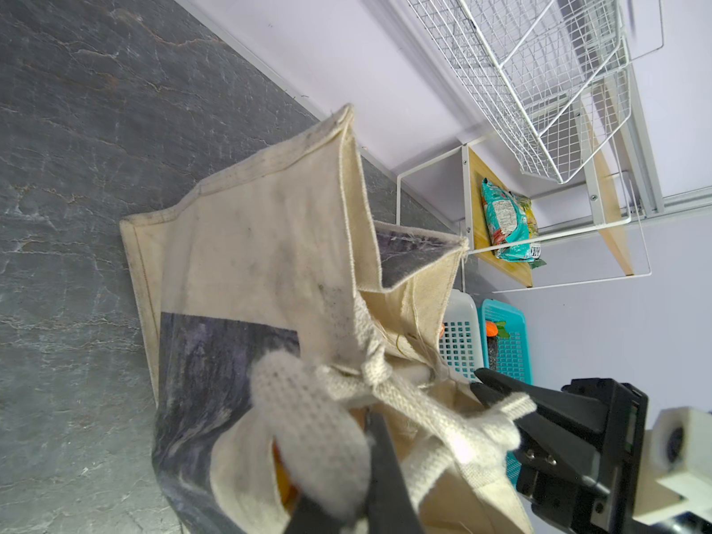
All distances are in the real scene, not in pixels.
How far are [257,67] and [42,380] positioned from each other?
453 millimetres

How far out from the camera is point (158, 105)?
35.1 centimetres

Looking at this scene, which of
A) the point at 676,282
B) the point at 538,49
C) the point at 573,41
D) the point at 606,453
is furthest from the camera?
the point at 676,282

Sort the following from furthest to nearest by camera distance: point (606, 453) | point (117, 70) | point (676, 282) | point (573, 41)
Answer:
point (676, 282)
point (573, 41)
point (117, 70)
point (606, 453)

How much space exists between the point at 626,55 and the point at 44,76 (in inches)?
26.23

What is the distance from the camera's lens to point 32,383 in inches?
9.70

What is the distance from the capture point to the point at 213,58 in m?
0.410

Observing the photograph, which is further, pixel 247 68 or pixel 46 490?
pixel 247 68

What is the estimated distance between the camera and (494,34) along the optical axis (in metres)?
0.420

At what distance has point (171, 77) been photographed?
1.202ft

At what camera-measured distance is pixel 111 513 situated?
0.269 meters

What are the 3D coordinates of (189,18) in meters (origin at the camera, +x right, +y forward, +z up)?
(-0.227, 0.395, 0.316)

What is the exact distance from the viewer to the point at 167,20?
1.227ft

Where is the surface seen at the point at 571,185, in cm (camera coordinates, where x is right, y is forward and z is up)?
(47.7, 68.5, 17.0)

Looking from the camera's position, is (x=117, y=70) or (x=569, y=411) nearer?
(x=569, y=411)

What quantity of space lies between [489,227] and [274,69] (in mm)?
450

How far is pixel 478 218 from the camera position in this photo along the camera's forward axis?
0.545 meters

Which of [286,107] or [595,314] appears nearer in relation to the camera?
[286,107]

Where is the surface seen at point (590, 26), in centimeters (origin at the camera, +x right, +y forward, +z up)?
(29.0, 37.9, 27.9)

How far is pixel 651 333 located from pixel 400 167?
25.08 inches

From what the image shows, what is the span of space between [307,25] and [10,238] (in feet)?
1.394

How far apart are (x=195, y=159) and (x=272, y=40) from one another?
229 millimetres

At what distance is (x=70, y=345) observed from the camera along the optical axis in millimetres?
266
